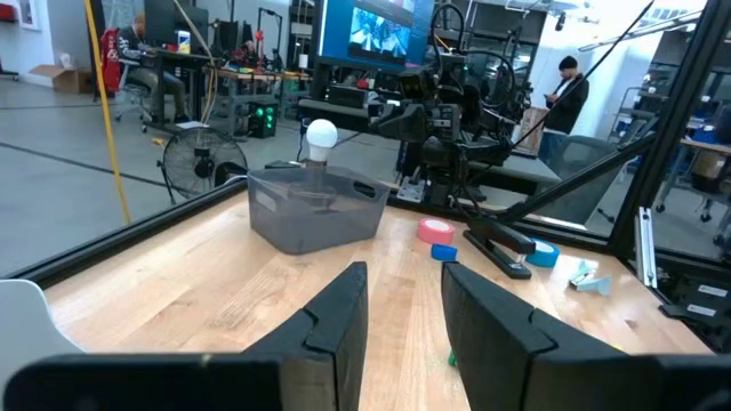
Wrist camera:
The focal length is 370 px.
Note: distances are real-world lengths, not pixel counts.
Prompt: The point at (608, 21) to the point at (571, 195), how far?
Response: Approx. 425.8 centimetres

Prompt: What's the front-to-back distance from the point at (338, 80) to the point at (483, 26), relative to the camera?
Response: Approx. 316.0 centimetres

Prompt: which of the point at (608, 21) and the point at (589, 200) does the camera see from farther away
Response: The point at (608, 21)

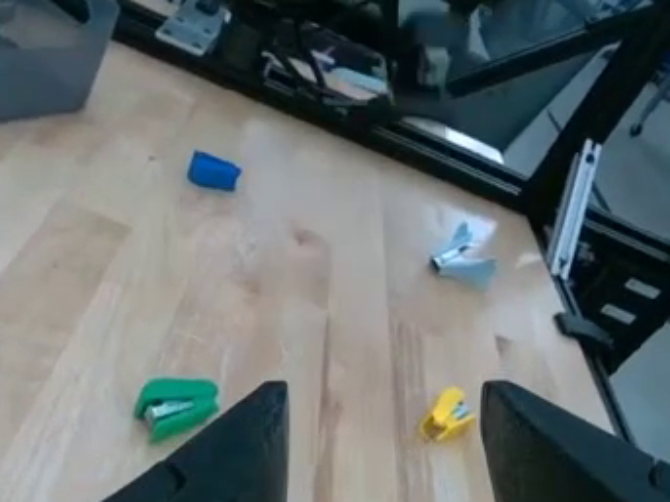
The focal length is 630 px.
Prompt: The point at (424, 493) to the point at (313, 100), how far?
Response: Approx. 43.9 centimetres

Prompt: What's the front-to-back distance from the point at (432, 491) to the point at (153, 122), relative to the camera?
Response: Approx. 19.3 centimetres

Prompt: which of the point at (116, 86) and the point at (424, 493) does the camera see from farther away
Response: The point at (116, 86)

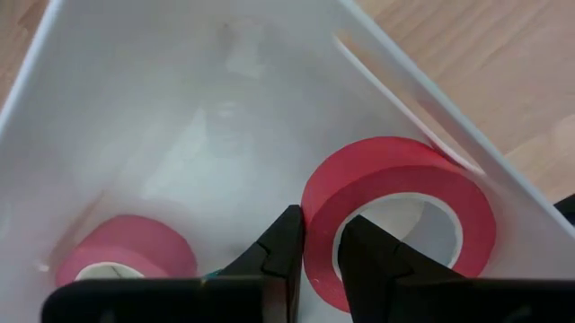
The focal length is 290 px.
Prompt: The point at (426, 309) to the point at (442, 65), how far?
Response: Approx. 11.7 centimetres

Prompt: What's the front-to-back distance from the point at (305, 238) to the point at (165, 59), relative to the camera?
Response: Approx. 4.0 centimetres

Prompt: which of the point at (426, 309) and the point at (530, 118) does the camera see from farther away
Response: The point at (530, 118)

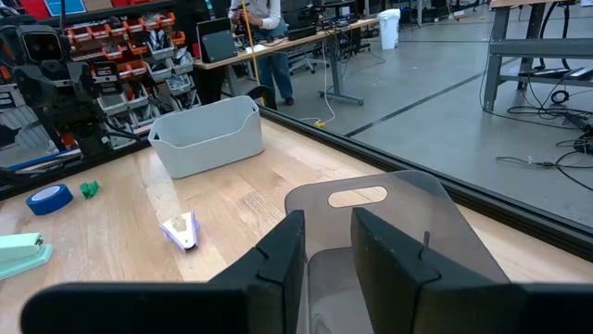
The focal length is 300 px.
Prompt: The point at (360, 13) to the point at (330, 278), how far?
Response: Approx. 408.2 centimetres

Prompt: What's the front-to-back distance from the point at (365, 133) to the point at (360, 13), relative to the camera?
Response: Approx. 125.2 centimetres

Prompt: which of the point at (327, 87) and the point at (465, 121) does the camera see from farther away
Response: The point at (327, 87)

